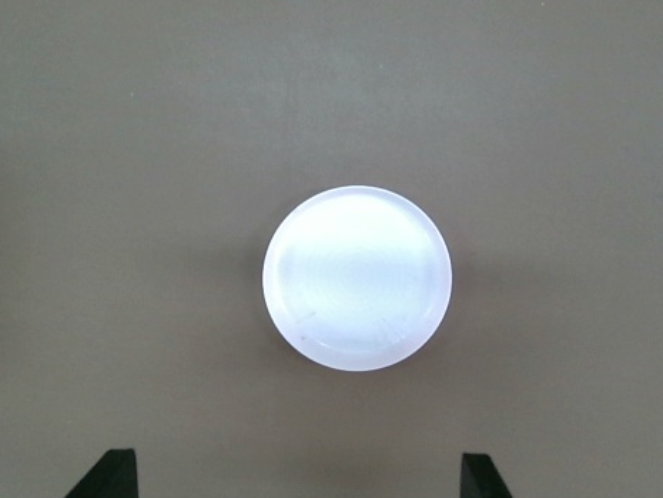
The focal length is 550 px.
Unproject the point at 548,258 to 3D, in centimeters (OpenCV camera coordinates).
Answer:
(21.6, 1.0, 54.5)

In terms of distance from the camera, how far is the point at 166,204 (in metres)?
0.549

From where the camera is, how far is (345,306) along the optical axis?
553mm

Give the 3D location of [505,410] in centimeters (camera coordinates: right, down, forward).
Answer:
(18.1, 16.8, 56.6)

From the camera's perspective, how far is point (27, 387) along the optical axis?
1.900ft

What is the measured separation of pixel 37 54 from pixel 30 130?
72 mm

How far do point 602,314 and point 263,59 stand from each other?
42.0 cm

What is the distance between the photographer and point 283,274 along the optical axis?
1.802 ft

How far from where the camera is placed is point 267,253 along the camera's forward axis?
534mm

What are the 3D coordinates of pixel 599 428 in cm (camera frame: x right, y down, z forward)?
(28.1, 18.8, 56.5)

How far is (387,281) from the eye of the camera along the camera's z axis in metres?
0.549

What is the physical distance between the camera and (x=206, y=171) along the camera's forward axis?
0.544 meters

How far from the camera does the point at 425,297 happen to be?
54.6 cm

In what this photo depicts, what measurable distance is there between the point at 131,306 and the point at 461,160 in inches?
14.19

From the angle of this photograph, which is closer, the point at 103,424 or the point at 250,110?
the point at 250,110

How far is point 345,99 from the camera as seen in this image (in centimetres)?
53.1

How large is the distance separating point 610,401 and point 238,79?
0.497 meters

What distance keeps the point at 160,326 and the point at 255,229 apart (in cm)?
14.2

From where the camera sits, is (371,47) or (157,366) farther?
(157,366)

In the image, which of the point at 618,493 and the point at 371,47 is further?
the point at 618,493

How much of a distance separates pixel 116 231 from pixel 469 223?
352mm
